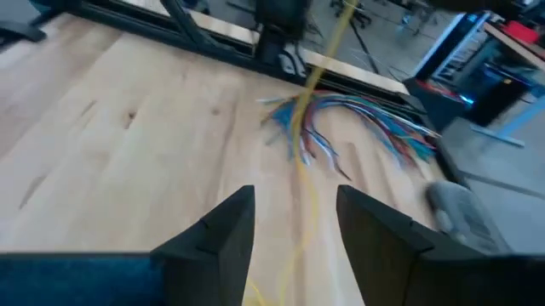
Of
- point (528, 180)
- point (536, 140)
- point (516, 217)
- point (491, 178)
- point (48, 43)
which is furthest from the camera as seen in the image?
point (536, 140)

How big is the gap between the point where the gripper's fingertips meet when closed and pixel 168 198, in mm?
224

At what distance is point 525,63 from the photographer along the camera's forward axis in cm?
244.8

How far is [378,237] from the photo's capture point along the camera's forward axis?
74 mm

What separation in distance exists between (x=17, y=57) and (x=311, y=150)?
0.414 m

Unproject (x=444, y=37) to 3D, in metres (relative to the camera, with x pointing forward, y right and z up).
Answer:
(1.847, 1.170, 0.761)

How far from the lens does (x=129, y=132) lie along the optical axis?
33.6cm

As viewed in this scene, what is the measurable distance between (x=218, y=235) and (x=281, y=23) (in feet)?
1.524

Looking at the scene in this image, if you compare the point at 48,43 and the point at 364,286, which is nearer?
the point at 364,286

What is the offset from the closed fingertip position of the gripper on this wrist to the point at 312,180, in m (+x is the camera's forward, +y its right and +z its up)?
(0.274, 0.047, -0.023)

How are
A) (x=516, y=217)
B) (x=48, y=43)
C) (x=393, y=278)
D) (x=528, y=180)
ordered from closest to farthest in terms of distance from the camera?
(x=393, y=278), (x=48, y=43), (x=516, y=217), (x=528, y=180)

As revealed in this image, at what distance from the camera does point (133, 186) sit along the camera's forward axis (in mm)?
291

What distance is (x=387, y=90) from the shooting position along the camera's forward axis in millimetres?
631

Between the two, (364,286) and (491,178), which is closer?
(364,286)

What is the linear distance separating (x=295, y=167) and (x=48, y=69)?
0.353 m

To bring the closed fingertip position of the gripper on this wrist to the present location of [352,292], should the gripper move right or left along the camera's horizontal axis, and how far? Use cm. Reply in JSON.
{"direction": "right", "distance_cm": 7.5}

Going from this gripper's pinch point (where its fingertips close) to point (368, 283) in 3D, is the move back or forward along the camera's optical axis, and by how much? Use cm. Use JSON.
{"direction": "back", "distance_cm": 2.9}

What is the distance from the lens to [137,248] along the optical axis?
9.88 inches

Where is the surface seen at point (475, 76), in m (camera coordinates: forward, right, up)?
(2.640, 1.968, 0.719)

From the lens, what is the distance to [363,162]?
17.65 inches

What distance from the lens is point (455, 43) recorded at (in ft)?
5.994

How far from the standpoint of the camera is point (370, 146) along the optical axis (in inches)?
19.17

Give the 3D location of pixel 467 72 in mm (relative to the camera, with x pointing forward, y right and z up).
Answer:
(2853, 2046, 813)

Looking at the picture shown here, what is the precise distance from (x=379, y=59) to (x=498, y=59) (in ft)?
3.616

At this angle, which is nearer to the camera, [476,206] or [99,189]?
[99,189]

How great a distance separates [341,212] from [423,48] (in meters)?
4.377

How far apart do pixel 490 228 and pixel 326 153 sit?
25.2 centimetres
